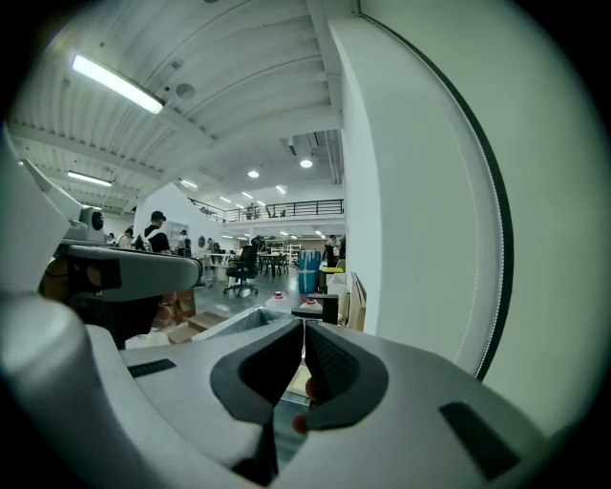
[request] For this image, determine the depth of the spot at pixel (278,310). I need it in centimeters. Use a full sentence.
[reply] Measured from the camera, the spot at pixel (278,310) is 71.3 cm away.
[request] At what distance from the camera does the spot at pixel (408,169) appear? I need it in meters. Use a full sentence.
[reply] Looking through the camera, the spot at pixel (408,169) is about 0.166 m away.
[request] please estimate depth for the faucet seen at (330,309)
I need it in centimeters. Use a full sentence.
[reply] Measured from the camera, the faucet seen at (330,309) is 43.4 cm away.
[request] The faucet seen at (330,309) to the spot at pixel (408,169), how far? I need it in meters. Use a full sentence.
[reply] The estimated distance from the spot at pixel (408,169) to the faucet seen at (330,309) is 0.420 m.
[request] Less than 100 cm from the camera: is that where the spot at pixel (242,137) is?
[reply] Nope
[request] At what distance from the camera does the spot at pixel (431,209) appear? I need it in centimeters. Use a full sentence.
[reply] Looking through the camera, the spot at pixel (431,209) is about 15.5 cm away.
